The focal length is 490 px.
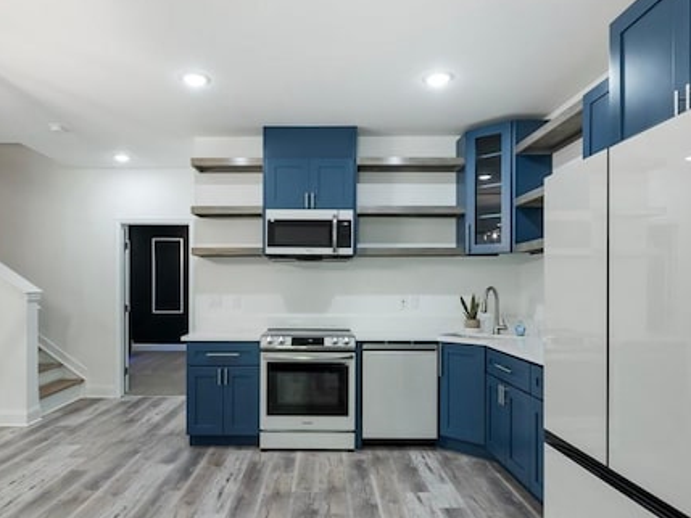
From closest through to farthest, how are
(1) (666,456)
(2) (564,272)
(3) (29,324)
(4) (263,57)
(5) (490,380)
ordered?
(1) (666,456) < (2) (564,272) < (4) (263,57) < (5) (490,380) < (3) (29,324)

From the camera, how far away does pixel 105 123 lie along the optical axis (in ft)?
13.3

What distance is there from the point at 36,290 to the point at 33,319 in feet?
0.91

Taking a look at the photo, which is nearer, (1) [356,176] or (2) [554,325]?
(2) [554,325]

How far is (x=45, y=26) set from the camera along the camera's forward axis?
2.49 metres

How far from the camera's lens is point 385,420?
3926 millimetres

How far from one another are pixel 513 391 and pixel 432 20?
228cm

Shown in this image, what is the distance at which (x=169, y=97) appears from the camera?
11.4 ft

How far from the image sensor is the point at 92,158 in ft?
17.2

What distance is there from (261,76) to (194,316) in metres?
2.39

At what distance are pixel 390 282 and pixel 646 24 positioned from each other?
2.92 metres

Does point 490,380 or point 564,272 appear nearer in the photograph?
point 564,272

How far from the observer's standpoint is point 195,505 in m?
2.84

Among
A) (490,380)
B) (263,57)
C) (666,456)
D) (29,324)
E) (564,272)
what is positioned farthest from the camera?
(29,324)

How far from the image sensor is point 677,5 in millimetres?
1768

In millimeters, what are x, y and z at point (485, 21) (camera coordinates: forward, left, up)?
(2534, -678, 1155)

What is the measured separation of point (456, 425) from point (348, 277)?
1576 mm

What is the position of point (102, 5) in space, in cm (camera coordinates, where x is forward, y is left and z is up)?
(233, 114, 118)

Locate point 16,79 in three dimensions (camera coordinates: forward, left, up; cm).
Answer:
(312, 211, 114)

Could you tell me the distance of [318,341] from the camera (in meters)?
3.95

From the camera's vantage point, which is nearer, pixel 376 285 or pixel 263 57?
pixel 263 57

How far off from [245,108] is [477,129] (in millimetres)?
1906

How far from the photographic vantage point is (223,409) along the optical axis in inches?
153
